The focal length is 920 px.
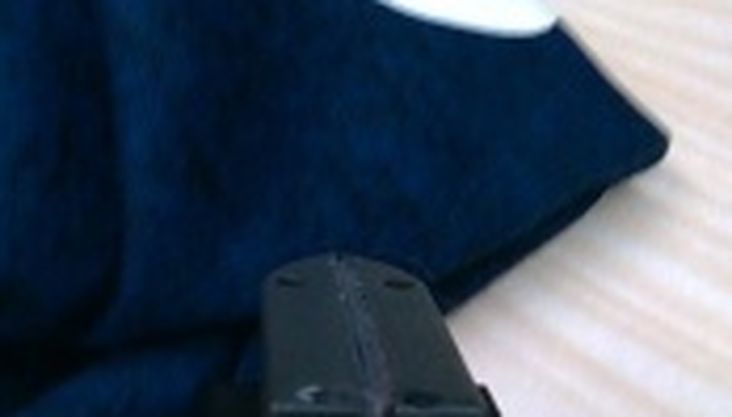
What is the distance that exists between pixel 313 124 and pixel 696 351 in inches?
3.21

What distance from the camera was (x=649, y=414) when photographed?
167 millimetres

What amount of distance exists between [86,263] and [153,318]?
1.4 centimetres

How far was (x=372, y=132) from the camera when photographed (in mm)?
170

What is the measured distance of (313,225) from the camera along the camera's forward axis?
0.532 ft

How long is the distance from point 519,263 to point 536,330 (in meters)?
0.015

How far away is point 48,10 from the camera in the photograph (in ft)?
0.494

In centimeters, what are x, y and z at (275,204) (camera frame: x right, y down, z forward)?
(-1.6, -0.1, 16.0)

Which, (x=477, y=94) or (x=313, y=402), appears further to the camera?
(x=477, y=94)

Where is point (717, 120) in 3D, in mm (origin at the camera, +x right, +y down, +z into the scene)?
(74, -19, 209)

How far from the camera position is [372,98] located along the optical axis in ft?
0.564

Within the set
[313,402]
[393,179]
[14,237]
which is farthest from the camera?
[393,179]

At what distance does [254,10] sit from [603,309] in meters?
0.086

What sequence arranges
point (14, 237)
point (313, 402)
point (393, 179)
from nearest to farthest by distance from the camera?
point (313, 402), point (14, 237), point (393, 179)

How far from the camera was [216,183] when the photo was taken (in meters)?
0.154

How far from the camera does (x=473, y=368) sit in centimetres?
17.0

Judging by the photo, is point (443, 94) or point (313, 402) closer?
point (313, 402)

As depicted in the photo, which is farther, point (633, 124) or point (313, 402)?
point (633, 124)

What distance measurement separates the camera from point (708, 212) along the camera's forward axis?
0.634 feet

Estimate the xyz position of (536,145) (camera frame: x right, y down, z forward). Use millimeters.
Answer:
(32, -12, 182)

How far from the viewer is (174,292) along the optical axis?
14.6 cm
